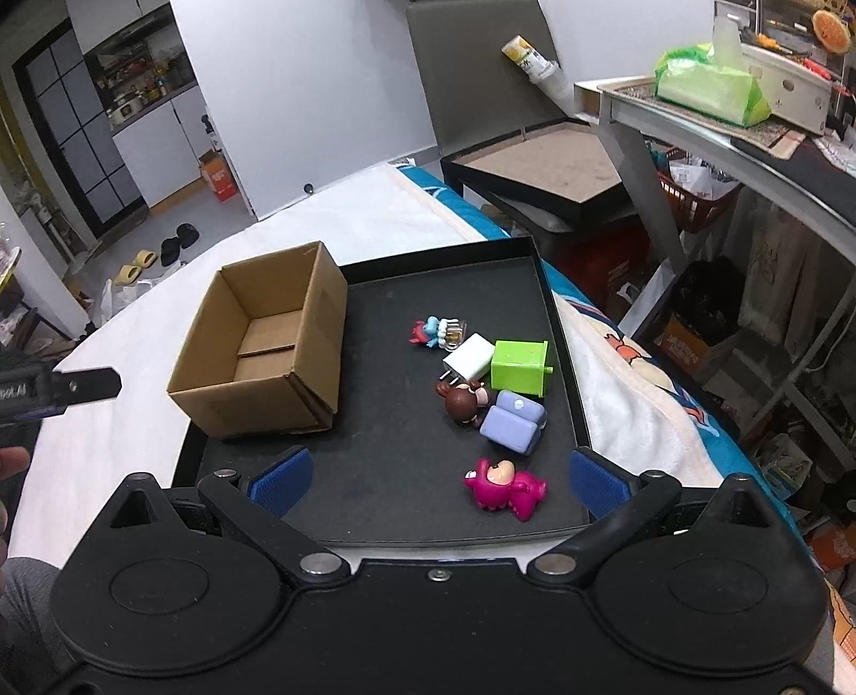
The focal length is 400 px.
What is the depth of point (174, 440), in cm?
40.3
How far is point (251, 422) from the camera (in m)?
0.34
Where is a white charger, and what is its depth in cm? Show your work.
Pixel: (471, 357)
Opposite edges: (454, 375), (491, 343)
Size in the image = sqrt((491 - 454)^2 + (375 - 343)^2) = 49 px
True size: about 4.8 cm
Depth = focal length * true size / size in the image = 400 * 4.8 / 49 = 39.2 cm
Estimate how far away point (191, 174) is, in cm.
208.6
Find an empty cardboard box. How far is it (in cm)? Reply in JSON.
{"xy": [267, 347], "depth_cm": 45.1}
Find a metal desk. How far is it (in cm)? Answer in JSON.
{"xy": [695, 123], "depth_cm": 23.8}
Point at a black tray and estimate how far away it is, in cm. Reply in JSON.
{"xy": [396, 480], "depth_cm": 33.5}
